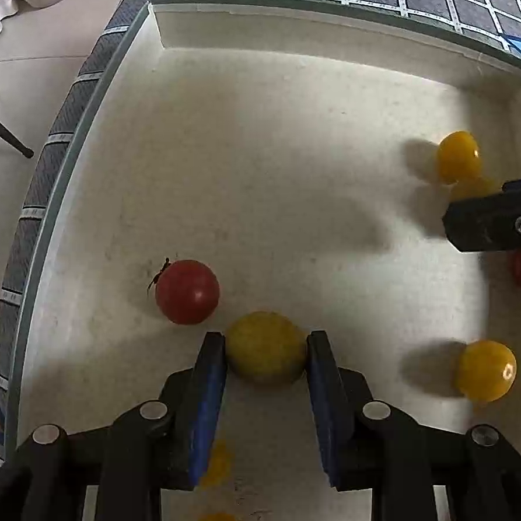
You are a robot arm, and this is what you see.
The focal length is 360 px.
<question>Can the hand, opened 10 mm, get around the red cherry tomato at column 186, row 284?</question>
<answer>no</answer>
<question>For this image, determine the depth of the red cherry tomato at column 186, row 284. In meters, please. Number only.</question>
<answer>0.114</answer>
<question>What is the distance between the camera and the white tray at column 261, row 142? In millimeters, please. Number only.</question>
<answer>150</answer>
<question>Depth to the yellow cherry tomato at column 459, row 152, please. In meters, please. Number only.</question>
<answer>0.130</answer>
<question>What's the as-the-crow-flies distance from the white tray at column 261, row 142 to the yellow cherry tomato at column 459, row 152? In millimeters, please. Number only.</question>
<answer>85</answer>
